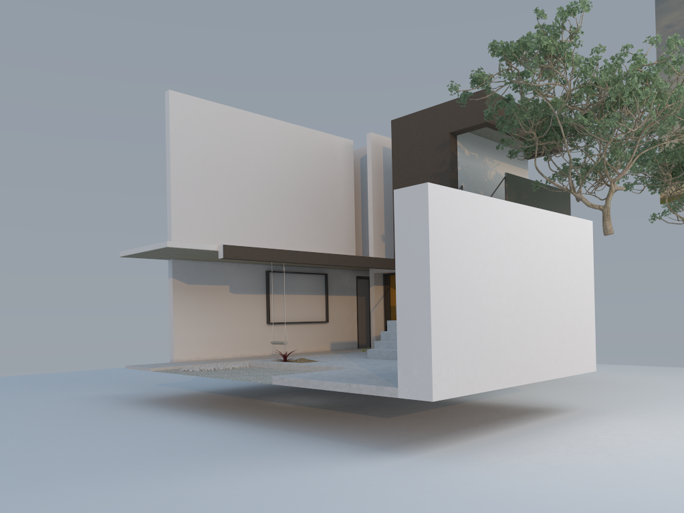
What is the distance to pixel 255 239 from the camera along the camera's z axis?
14.2 meters

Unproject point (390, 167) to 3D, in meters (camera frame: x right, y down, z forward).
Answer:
(1.33, -2.44, 16.58)

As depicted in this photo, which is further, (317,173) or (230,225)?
(317,173)

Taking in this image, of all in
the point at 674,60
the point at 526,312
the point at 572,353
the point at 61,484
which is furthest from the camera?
the point at 674,60

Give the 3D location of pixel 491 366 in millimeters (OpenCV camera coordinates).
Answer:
(1817, 1326, 7065)

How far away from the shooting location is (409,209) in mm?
6617

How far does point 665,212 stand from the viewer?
58.4 ft

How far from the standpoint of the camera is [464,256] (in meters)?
6.83

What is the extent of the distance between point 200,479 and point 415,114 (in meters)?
11.1

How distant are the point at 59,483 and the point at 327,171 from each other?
11625mm

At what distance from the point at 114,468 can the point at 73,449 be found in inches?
51.8

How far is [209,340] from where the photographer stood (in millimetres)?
13020

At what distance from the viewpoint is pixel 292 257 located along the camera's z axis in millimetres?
12363

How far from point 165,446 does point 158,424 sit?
5.58ft

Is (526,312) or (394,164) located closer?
(526,312)

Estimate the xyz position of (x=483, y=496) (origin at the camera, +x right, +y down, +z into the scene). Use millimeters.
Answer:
(1213, 2055, 4899)

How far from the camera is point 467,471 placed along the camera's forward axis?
18.7 feet

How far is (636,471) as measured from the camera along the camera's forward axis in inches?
220

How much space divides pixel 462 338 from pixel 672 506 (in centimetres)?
270

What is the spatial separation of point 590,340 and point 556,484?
4.34 m

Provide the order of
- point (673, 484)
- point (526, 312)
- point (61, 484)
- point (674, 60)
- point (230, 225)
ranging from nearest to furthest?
point (673, 484) < point (61, 484) < point (526, 312) < point (674, 60) < point (230, 225)

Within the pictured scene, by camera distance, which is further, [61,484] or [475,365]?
[475,365]

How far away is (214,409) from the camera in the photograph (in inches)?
399
